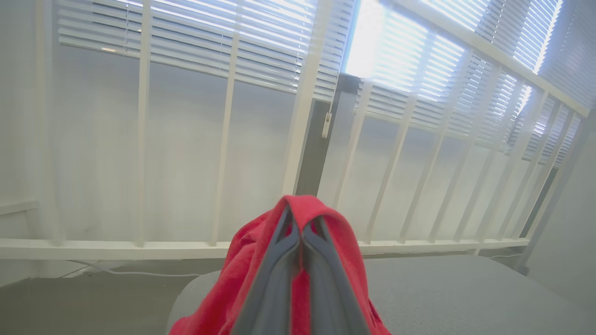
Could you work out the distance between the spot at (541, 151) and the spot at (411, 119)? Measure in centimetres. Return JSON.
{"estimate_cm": 87.1}
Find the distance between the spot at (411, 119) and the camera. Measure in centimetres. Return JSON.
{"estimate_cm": 86.1}
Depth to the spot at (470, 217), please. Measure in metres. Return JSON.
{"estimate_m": 1.105}
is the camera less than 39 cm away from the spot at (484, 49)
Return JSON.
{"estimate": false}
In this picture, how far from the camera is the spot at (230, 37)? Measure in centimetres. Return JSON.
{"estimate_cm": 59.1}
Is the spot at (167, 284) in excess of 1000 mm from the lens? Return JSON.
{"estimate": false}
